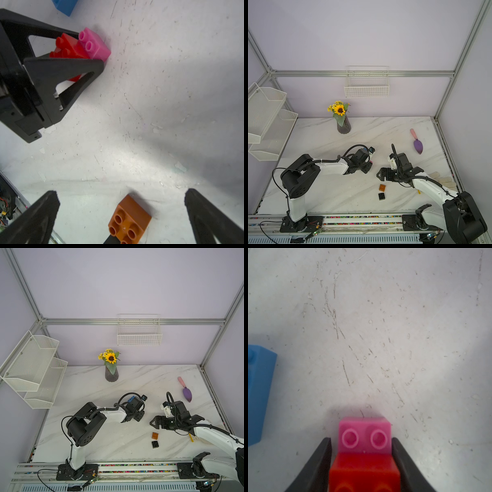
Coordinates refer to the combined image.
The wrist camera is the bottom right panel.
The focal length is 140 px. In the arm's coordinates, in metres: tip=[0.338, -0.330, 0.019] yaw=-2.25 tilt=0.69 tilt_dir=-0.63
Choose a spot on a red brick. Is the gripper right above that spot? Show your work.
Red brick: pixel (364, 469)
Going straight down, the gripper lands at: (362, 445)
Offset right in the picture ≈ 0.002 m
Offset up in the picture ≈ -0.004 m
Picture right, in the arm's axes = (cos(yaw), sin(yaw)) = (cos(-2.25), sin(-2.25)) = (-0.628, -0.778)
Picture up, in the arm's axes = (-sin(yaw), cos(yaw)) = (0.778, -0.628)
Move = offset right × picture right + offset up × picture up = 0.002 × (-0.628, -0.778) + (-0.004) × (0.778, -0.628) = (-0.004, 0.001) m
Target = tip + move = (0.338, -0.330) + (-0.004, 0.001) = (0.334, -0.329) m
Length of the move = √((-0.004)² + 0.001²) = 0.004 m
Lined up (within 0.02 m)? 0.004 < 0.02, so yes
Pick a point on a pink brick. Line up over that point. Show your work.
Pink brick: pixel (364, 434)
Going straight down, the gripper lands at: (362, 445)
Offset right in the picture ≈ 0.002 m
Offset up in the picture ≈ 0.009 m
Picture right, in the arm's axes = (cos(yaw), sin(yaw)) = (cos(-2.25), sin(-2.25)) = (-0.628, -0.778)
Picture up, in the arm's axes = (-sin(yaw), cos(yaw)) = (0.778, -0.628)
Move = offset right × picture right + offset up × picture up = 0.002 × (-0.628, -0.778) + 0.009 × (0.778, -0.628) = (0.006, -0.007) m
Target = tip + move = (0.338, -0.330) + (0.006, -0.007) = (0.344, -0.337) m
Length of the move = √(0.006² + (-0.007)²) = 0.009 m
Lined up before the move (within 0.02 m)? 0.009 < 0.02, so yes
